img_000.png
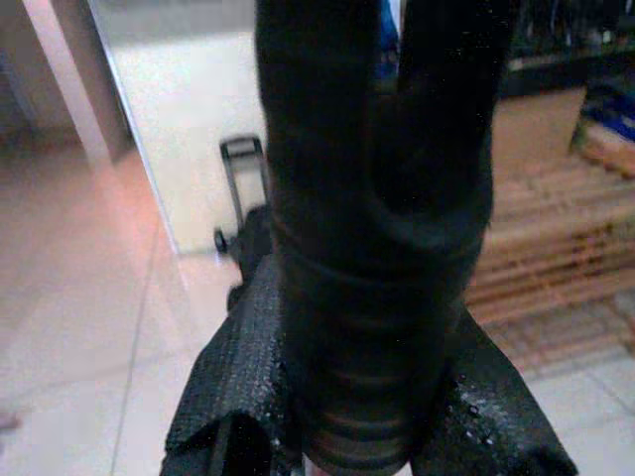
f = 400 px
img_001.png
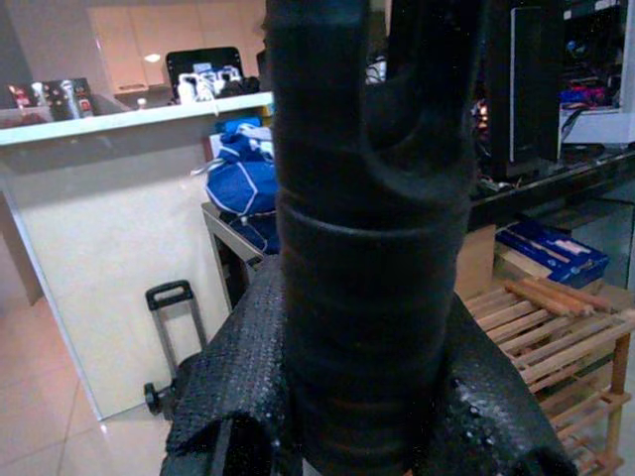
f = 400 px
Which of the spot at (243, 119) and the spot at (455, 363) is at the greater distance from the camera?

The spot at (243, 119)

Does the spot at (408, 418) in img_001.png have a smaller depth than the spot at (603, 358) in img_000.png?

Yes

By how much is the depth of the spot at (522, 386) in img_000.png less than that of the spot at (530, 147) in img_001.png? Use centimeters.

96.5 centimeters

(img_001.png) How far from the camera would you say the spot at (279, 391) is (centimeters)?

5.8 centimeters

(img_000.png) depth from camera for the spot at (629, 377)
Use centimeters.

96.6 centimeters

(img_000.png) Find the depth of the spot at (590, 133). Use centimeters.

107.5 centimeters

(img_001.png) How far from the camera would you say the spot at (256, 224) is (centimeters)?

101.1 centimeters

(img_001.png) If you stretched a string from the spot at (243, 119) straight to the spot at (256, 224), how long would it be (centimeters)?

47.0 centimeters

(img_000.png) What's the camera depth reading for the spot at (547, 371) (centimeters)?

100.1 centimeters

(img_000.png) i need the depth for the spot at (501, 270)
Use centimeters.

91.6 centimeters

